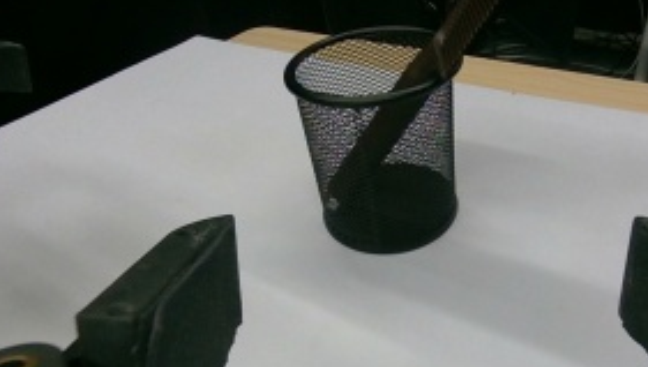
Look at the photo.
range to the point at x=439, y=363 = 0.217 m
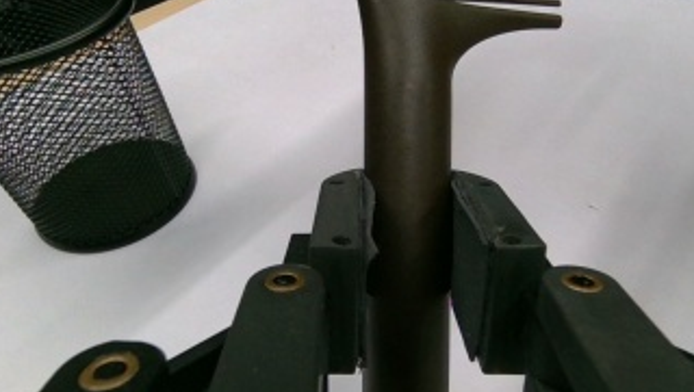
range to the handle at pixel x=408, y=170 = 0.086 m
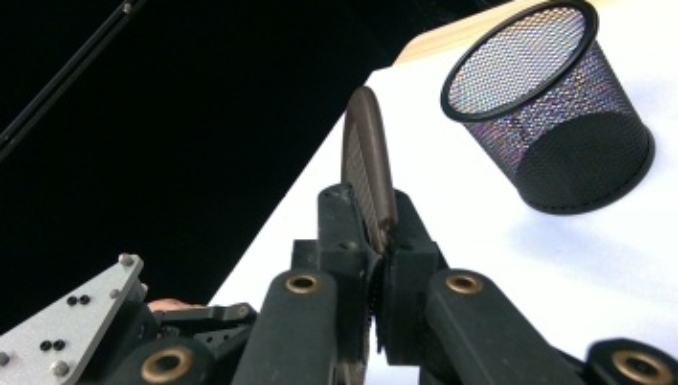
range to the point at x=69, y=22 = 0.980 m
